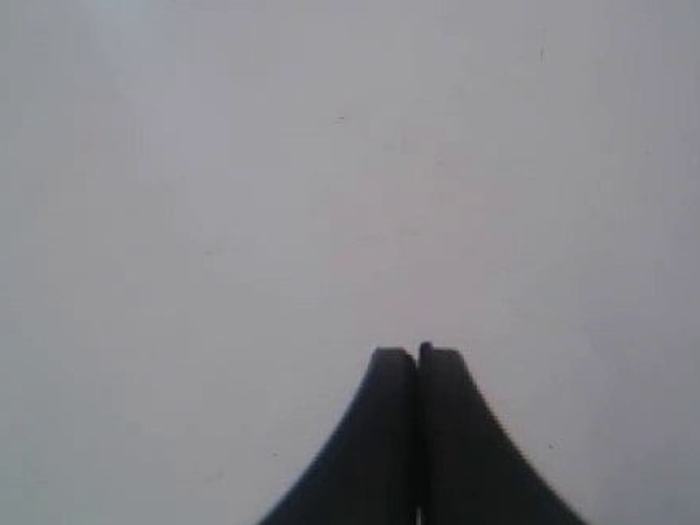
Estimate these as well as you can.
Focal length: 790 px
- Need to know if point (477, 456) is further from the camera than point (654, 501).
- Nope.
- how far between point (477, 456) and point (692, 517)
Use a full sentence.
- The segment joining point (477, 456) and point (692, 517) has a length of 6.2 inches.
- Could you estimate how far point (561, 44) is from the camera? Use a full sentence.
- The camera sees point (561, 44) at a depth of 12.6 inches.
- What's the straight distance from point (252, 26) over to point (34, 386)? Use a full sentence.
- A string stretched from point (252, 26) to point (34, 386) would measure 7.3 inches.
